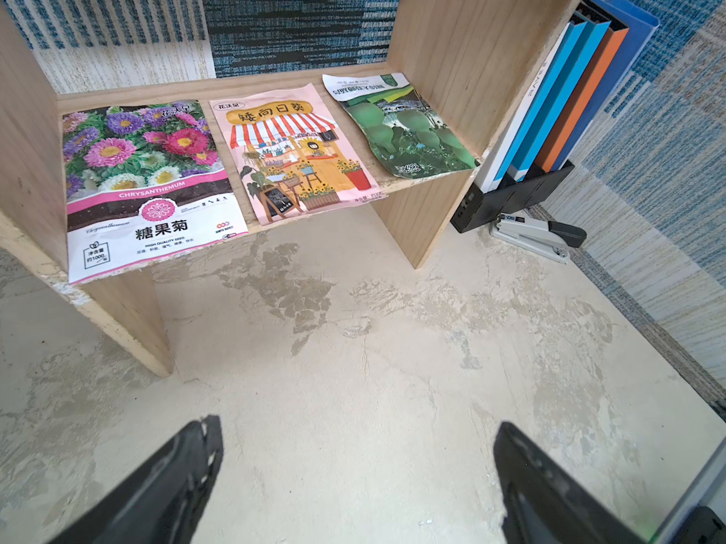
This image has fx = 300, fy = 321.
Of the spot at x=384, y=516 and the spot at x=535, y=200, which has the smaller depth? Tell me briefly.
The spot at x=384, y=516 is closer to the camera.

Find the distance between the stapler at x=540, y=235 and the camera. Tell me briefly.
The stapler at x=540, y=235 sits about 22.0 inches away.

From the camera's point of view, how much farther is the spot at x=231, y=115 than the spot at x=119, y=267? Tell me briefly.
It's 3.8 inches deeper.

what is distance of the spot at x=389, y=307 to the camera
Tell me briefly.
Around 18.3 inches.

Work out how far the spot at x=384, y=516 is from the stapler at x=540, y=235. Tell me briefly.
I'd say 19.0 inches.

